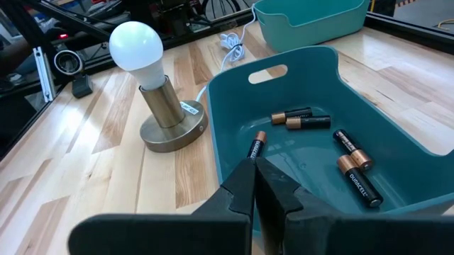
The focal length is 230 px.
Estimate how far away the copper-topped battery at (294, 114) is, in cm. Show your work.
Real size ≈ 4.8 cm
Edge pixels: (272, 119), (311, 112)
Apparent size = √((311 − 272)² + (119 − 112)²) = 40 px
Distance = focal length × real size / apparent size = 230 × 4.8 / 40 = 27.6 cm
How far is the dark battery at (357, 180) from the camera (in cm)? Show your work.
Real size ≈ 5.0 cm
Edge pixels: (340, 158), (377, 206)
Apparent size = √((377 − 340)² + (206 − 158)²) = 61 px
Distance = focal length × real size / apparent size = 230 × 5.0 / 61 = 18.9 cm
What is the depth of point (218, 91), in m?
0.26
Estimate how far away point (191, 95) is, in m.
0.41
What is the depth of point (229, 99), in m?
0.28
